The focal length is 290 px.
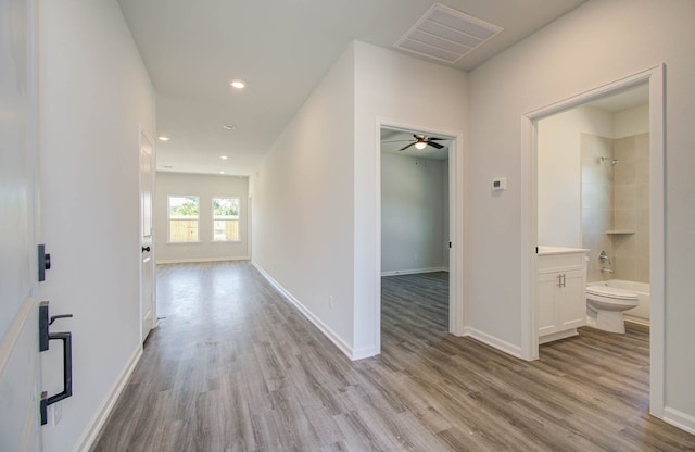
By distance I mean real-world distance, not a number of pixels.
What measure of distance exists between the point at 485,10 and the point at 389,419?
305 cm

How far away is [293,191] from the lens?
15.1 feet

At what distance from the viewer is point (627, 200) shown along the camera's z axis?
426 cm

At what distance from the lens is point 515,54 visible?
2775 mm

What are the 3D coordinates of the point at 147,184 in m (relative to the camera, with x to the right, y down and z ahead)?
(-2.16, -0.45, 3.17)

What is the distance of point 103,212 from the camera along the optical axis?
1931 mm

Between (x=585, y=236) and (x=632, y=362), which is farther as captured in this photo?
(x=585, y=236)

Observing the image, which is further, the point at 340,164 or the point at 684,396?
the point at 340,164

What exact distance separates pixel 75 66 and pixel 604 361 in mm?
4390

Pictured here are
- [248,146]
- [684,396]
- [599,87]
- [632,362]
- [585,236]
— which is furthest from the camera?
[248,146]

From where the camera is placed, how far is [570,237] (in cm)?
394

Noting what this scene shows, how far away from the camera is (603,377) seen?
2346 millimetres

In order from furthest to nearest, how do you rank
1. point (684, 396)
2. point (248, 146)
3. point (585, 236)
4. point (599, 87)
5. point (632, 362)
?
point (248, 146), point (585, 236), point (632, 362), point (599, 87), point (684, 396)

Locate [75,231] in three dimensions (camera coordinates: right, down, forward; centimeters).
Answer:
(-144, 3, 155)

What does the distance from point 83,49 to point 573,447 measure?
3493 mm

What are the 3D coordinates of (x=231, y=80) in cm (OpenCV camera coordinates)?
(-136, -170, 346)

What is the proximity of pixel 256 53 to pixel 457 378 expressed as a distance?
136 inches

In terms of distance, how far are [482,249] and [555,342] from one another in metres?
1.23

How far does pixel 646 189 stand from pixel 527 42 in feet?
10.3

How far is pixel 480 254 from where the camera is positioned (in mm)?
3113

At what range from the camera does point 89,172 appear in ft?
5.62

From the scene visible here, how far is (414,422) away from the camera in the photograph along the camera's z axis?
1.83 m

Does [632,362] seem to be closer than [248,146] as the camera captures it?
Yes
